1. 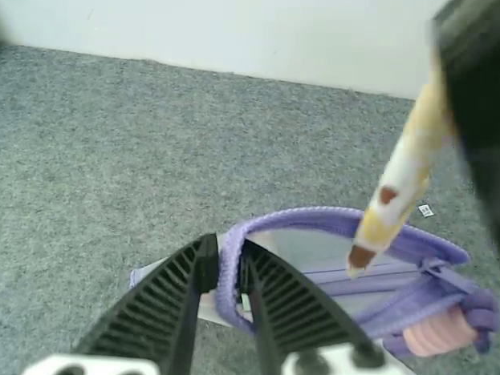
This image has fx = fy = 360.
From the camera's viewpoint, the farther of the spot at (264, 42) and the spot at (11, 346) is the spot at (264, 42).
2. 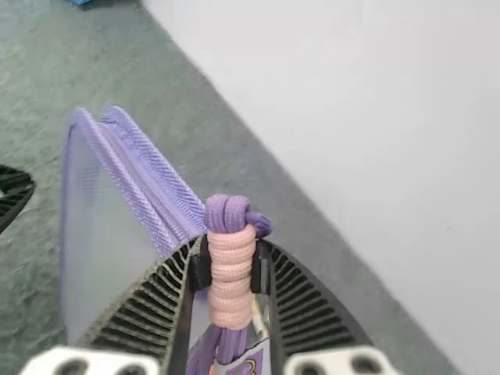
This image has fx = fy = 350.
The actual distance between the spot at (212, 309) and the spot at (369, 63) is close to 37.9 centimeters.
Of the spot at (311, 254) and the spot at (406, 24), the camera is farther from the spot at (311, 254).
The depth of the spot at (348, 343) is 8.3 centimeters.
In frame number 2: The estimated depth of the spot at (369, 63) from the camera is 42.0 centimeters.
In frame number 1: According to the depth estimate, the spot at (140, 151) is 33.2 centimeters from the camera.
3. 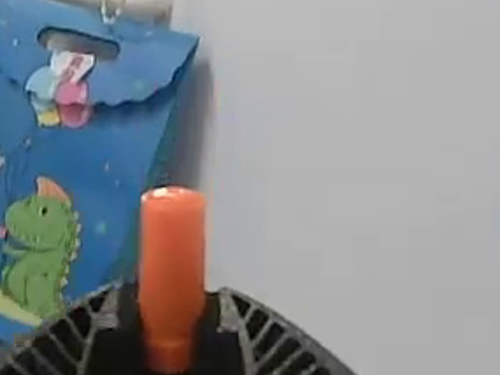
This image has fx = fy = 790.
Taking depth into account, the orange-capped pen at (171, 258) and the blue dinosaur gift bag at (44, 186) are 50.3 centimeters apart.
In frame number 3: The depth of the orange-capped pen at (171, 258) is 12.1 centimeters.
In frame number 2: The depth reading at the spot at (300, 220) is 52.3 centimeters.
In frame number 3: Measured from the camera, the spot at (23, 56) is 62.6 centimeters away.
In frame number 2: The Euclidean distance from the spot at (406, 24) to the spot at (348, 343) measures 39.1 centimeters.
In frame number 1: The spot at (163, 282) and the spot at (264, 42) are 36.7 centimeters apart.
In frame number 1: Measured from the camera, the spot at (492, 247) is 35.0 centimeters away.
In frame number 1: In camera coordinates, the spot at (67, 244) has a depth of 28.7 centimeters.
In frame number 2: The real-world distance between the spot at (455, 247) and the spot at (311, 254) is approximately 18.5 centimeters.
